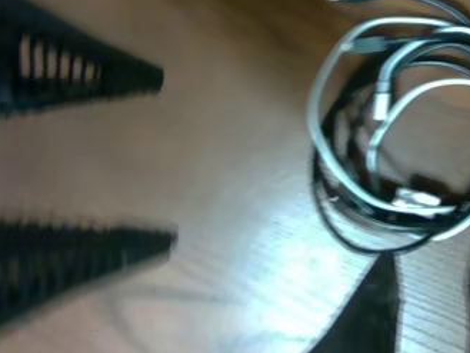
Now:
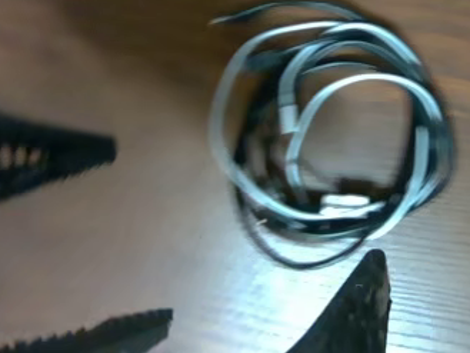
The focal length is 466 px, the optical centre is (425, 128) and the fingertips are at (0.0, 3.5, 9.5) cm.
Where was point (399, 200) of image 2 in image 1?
out of view
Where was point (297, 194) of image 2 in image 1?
[372, 180]
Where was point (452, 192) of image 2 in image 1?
out of view
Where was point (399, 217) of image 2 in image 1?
[465, 226]
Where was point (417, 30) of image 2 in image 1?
out of view
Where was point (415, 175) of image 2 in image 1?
out of view
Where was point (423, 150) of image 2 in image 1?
out of view
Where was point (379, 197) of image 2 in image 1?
[451, 202]
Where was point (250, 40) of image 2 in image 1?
[362, 24]
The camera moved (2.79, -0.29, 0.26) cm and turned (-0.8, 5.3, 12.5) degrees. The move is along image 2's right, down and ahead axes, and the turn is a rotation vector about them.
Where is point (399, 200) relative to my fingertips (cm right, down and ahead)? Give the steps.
Match in image 1: out of view, so can't triangulate
Depth by eye ≈ 29.9 cm
Right of the camera = (x - centre x) * depth / focal length = (399 - 425) * 29.9 / 466 = -1.7 cm
Down from the camera = (y - centre y) * depth / focal length = (200 - 128) * 29.9 / 466 = 4.6 cm
Offset = (right, down, depth) - fingertips = (-1.7, 4.6, 29.9) - (0.0, 3.5, 9.5) = (-1.7, 1.1, 20.4) cm
Would the fingertips close on that exact spot? no
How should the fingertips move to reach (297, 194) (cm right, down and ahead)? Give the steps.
Match in image 1: (372, 180)
Lens distortion: small
Without the rotation = (372, 180) rotated by (0.8, -5.3, -12.5) degrees = (340, 189)
Shift in x = 340 - 297 = 43 px
Pixels from centre = 340 - 425 = -85 px
Depth = (focal length * move right - pixels from centre * move ahead) / shift = (466 * 2.79 - (-85) * 0.26) / 43 = (1300.14 - (-22.1)) / 43 = 1322.24 / 43 = 30.7 cm
Right of the camera = (x - centre x) * depth / focal length = (297 - 425) * 30.7 / 466 = -8.4 cm
Down from the camera = (y - centre y) * depth / focal length = (194 - 128) * 30.7 / 466 = 4.3 cm
Offset = (right, down, depth) - fingertips = (-8.4, 4.3, 30.7) - (0.0, 3.5, 9.5) = (-8.4, 0.8, 21.2) cm
Would the fingertips close on that exact spot? no
